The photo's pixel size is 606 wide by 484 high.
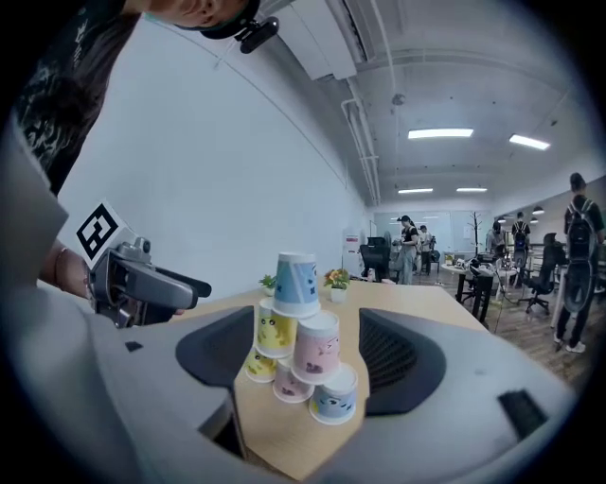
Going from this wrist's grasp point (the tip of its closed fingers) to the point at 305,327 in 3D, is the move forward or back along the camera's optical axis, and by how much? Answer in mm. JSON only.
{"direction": "forward", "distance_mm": 45}

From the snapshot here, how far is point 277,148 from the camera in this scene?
3.294 feet

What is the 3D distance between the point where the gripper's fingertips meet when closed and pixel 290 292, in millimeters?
74

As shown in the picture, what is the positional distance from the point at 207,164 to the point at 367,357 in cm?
82.4

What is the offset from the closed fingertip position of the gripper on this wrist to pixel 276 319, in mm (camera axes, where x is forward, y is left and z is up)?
(84, 33, -66)

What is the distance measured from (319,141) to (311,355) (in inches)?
84.51

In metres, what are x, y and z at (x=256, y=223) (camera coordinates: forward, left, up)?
(0.833, 0.285, 0.090)

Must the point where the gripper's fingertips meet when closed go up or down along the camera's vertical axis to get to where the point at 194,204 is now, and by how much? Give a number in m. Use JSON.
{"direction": "up", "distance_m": 0.201}

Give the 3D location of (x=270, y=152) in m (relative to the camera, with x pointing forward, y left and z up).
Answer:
(0.933, 0.239, 0.627)

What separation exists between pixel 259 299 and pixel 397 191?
19.109 ft

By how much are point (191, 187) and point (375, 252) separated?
2252 millimetres

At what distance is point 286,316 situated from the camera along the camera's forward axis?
0.173 meters

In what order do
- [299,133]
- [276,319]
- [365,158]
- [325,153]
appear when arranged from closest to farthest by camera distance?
1. [276,319]
2. [299,133]
3. [325,153]
4. [365,158]

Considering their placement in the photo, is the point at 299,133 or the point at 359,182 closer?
the point at 299,133

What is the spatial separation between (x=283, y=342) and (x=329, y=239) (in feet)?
5.674

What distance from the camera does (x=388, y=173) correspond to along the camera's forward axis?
4.148m

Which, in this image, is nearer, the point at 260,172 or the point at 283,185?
the point at 260,172

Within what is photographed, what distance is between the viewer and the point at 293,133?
1.182 meters

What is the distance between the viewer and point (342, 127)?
7.845 feet

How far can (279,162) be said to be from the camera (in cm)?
102.8

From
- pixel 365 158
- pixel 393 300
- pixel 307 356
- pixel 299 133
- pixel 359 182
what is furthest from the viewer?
pixel 359 182

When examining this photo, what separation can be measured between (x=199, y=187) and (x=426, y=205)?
20.464ft

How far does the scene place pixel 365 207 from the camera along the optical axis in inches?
196.96

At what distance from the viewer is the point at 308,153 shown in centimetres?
143.5

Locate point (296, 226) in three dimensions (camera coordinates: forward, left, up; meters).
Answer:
(1.215, 0.054, 0.103)

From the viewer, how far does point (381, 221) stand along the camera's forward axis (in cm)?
481.5

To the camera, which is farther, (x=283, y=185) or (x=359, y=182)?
(x=359, y=182)
